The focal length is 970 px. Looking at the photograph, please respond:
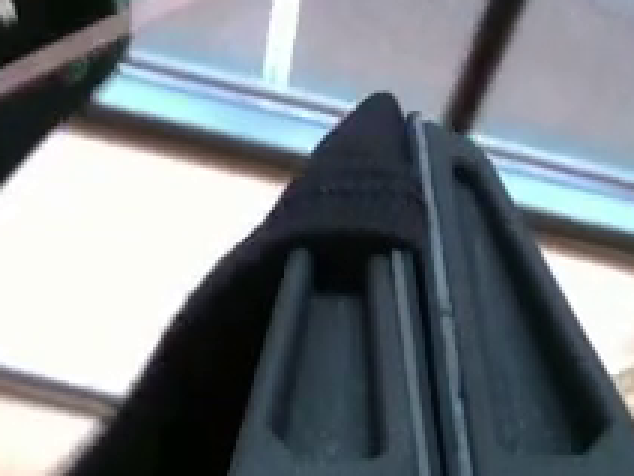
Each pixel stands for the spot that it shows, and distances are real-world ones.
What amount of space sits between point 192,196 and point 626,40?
62.6 centimetres

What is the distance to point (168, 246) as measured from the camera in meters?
1.34

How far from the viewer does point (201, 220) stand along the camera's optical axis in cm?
137.0

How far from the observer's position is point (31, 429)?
4.016 feet

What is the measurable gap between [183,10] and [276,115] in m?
0.20

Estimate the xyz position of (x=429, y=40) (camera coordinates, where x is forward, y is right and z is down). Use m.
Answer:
(1.362, 0.159, -0.280)

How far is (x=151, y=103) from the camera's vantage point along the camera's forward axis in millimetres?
1377

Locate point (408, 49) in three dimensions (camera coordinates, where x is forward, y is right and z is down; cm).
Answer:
(138.4, 13.2, -27.2)

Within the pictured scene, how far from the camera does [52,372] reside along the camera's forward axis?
124.9cm

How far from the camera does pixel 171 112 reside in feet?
4.51

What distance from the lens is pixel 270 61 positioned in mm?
1415

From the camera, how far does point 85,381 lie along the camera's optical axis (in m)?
1.25

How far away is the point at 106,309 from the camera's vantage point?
1294mm

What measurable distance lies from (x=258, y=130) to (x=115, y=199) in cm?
22.3

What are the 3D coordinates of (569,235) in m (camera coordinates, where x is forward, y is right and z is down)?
(1.478, 0.385, -0.007)
